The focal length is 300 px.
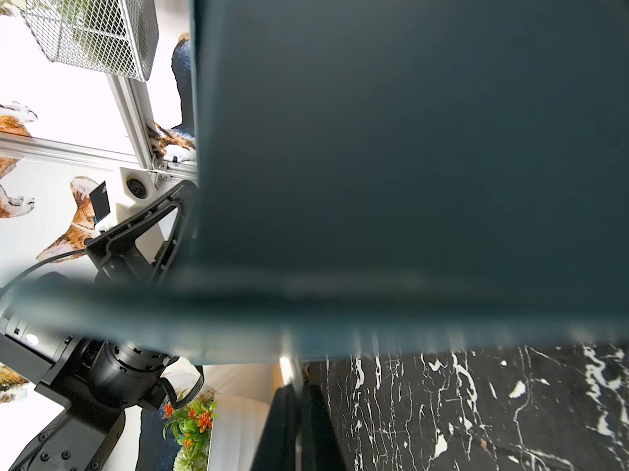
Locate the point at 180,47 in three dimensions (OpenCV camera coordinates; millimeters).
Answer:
(-219, -285, 467)

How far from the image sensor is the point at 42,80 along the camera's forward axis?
52.5cm

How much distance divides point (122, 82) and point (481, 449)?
0.664 m

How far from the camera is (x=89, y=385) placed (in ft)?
0.808

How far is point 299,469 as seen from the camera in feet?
0.208

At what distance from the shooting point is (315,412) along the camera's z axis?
0.260 feet

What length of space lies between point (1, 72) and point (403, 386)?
82.2 centimetres

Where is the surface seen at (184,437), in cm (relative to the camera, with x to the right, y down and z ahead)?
(-23.1, 33.3, 51.2)

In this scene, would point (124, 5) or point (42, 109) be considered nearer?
point (124, 5)

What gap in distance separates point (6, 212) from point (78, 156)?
18.5 cm

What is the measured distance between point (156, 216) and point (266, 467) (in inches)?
6.66

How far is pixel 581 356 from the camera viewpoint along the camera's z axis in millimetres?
184

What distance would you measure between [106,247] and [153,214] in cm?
3.4

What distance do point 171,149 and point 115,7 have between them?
1.404 feet

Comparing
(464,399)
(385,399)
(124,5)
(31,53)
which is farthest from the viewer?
(31,53)

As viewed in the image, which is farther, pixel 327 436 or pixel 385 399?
pixel 385 399

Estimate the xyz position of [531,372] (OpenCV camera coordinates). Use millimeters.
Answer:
(145, 86, 209)

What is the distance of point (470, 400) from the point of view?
0.825 ft

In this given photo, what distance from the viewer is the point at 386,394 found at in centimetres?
36.2

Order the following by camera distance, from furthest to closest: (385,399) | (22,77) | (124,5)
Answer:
(22,77)
(385,399)
(124,5)

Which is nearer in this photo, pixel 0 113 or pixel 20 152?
pixel 0 113

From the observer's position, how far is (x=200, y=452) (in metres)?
0.502

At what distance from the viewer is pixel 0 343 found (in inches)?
8.78
